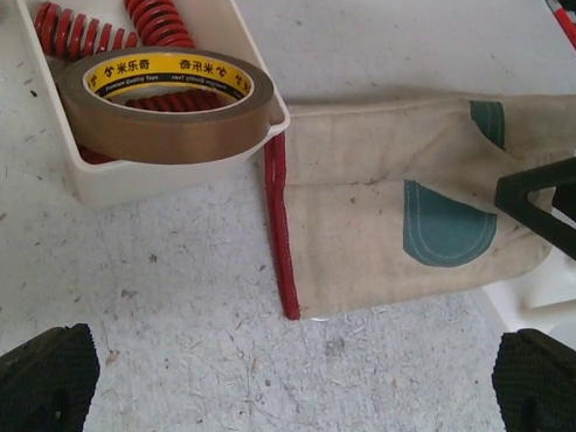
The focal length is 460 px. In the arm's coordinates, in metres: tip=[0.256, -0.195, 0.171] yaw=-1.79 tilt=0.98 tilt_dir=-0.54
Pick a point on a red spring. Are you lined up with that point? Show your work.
Red spring: pixel (68, 37)
Where the gripper would land if lowered straight down: (166, 394)
Gap right in the picture ≈ -0.083 m
Gap up in the picture ≈ 0.182 m
Picture right, in the arm's axes = (cos(yaw), sin(yaw)) = (cos(-1.79), sin(-1.79)) = (-0.217, -0.976)
Picture up, in the arm's axes = (-sin(yaw), cos(yaw)) = (0.976, -0.217)
Move = gap right * picture right + gap up * picture up = -0.083 * (-0.217, -0.976) + 0.182 * (0.976, -0.217) = (0.196, 0.042) m
Goal = tip + move = (0.256, -0.195) + (0.196, 0.042) = (0.452, -0.153) m
Distance to move = sqrt(0.196^2 + 0.042^2) = 0.200 m
Lined up (within 0.02 m)? 0.200 >= 0.02, so no
